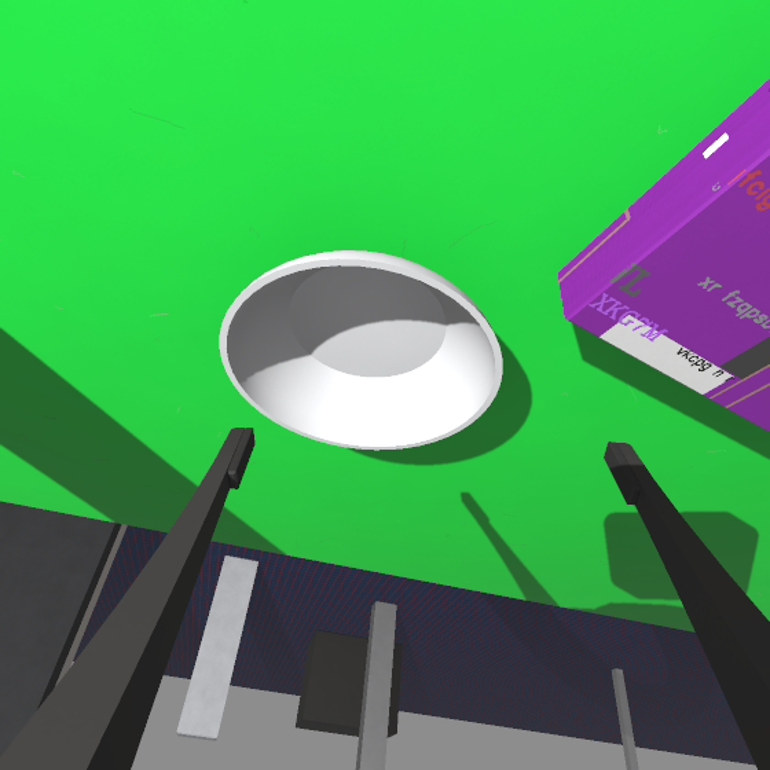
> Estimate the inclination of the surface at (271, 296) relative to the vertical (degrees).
42 degrees
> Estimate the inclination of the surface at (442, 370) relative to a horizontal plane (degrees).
44 degrees
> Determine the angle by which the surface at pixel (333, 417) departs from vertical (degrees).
34 degrees
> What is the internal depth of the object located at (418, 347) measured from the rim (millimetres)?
23 millimetres
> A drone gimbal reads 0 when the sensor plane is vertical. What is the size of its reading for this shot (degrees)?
39 degrees
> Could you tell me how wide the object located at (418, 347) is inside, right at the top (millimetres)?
93 millimetres
